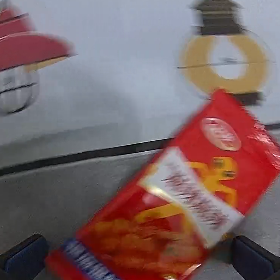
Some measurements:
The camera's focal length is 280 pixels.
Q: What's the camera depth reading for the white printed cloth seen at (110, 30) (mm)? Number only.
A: 153
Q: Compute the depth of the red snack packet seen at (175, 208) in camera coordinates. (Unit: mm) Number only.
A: 138
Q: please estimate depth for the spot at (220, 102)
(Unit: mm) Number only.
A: 155
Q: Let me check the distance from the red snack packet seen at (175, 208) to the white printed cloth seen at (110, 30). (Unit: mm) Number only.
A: 104
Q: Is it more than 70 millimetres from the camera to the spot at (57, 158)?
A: Yes.
